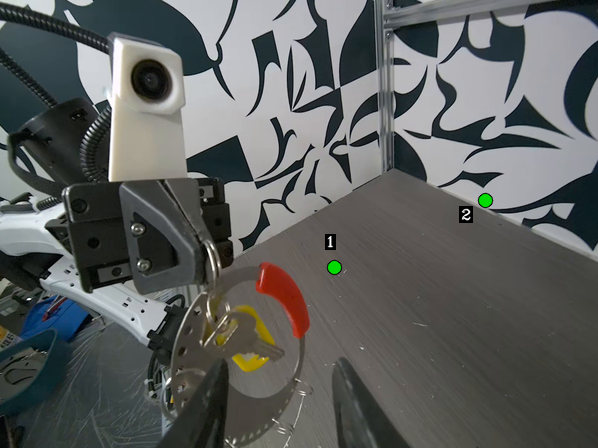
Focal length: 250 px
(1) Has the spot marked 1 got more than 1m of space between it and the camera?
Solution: no
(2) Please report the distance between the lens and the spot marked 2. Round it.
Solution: 0.68m
